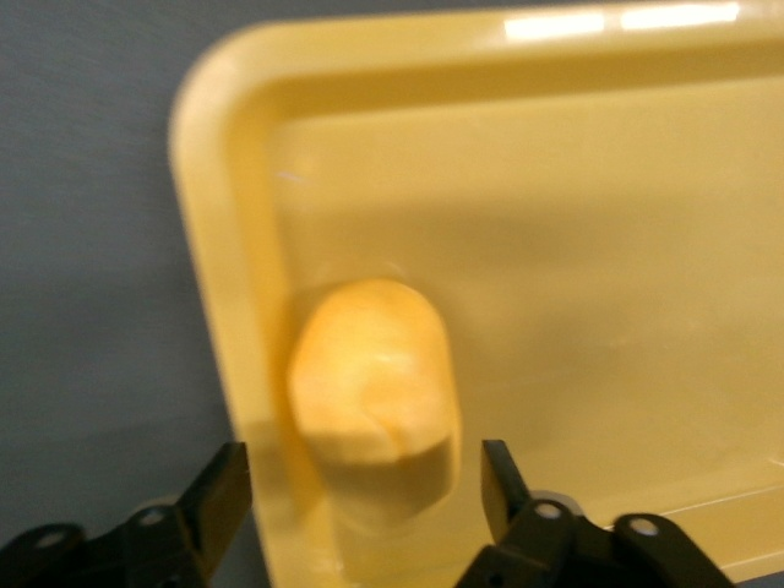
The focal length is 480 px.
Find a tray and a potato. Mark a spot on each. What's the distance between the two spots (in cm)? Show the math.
Tray: at (588, 221), depth ≈ 19.9 cm
Potato: at (371, 374), depth ≈ 14.4 cm
Difference in the image plane ≈ 10.4 cm
Depth difference = 19.9 - 14.4 = 5.5 cm
Straight-line distance = sqrt(difference in the image plane^2 + depth difference^2) = sqrt(10.4^2 + 5.5^2) = 11.8 cm
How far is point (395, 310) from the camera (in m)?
0.155
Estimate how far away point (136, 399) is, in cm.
19.0
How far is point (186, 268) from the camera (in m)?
0.179
